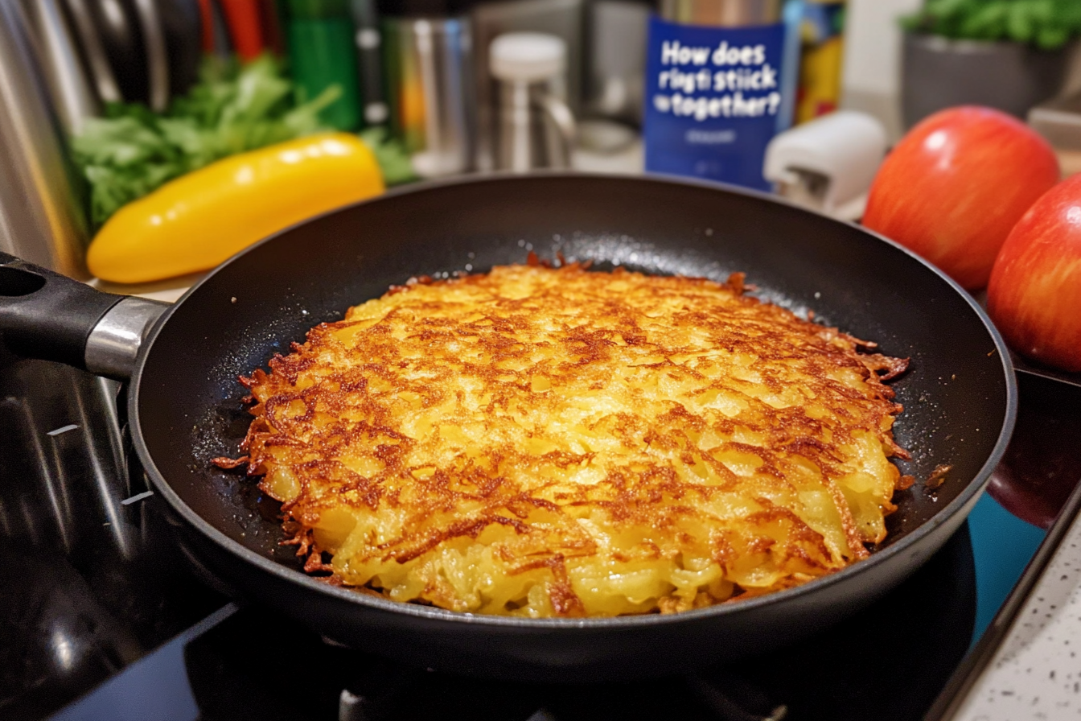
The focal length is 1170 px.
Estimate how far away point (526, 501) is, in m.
0.370
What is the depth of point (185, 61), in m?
0.619
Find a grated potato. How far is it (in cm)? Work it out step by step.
Location: (574, 442)
Edge pixels: (250, 442), (898, 447)
Size in the image = sqrt((898 - 250)^2 + (447 - 442)^2) = 648 px
Real size ≈ 21.9 cm
Distance from the camera = focal length * real size / size in the image = 1170 * 21.9 / 648 = 39.5 cm
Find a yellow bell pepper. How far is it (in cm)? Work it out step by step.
Location: (232, 207)
Edge pixels: (87, 263), (372, 154)
Size in the image = sqrt((372 - 87)^2 + (263 - 154)^2) = 305 px
Real size ≈ 14.8 cm
Distance from the camera = focal length * real size / size in the image = 1170 * 14.8 / 305 = 56.8 cm
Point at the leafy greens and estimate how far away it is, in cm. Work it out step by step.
Location: (191, 129)
Edge pixels: (82, 170), (338, 88)
Size in the image = sqrt((338 - 82)^2 + (170 - 88)^2) = 269 px
Real size ≈ 13.7 cm
Distance from the camera = focal length * real size / size in the image = 1170 * 13.7 / 269 = 59.6 cm
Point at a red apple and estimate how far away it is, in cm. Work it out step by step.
Location: (960, 189)
Edge pixels: (893, 239), (1033, 133)
Size in the image = sqrt((1033 - 893)^2 + (239 - 133)^2) = 176 px
Real size ≈ 7.4 cm
Distance from the camera = focal length * real size / size in the image = 1170 * 7.4 / 176 = 49.2 cm
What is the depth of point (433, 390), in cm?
41.4
